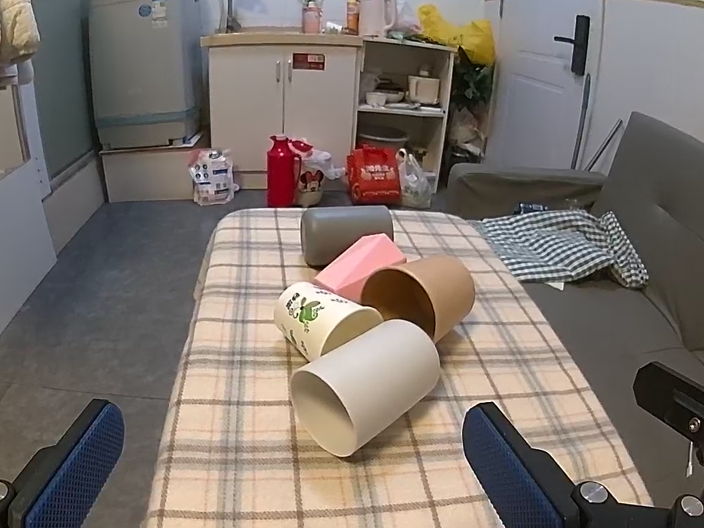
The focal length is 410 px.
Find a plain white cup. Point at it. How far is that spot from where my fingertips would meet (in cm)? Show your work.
Where the fingertips would meet: pixel (292, 395), depth ≈ 13.1 cm
Plain white cup: pixel (361, 386), depth ≈ 26.5 cm
Forward = object depth - fingertip depth = 26.5 - 13.1 = 13.4 cm
Right of the fingertips ≈ 4.5 cm
Down from the fingertips ≈ 3.0 cm
Distance = √(forward² + right² + down²) = √(13.4² + 4.5² + 3.0²) = 14.5 cm
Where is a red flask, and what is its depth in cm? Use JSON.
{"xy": [282, 161], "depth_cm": 168.4}
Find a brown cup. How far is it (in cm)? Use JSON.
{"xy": [432, 291], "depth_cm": 33.2}
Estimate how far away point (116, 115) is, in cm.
176.6
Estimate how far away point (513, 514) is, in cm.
7.2
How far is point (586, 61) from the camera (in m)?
1.13
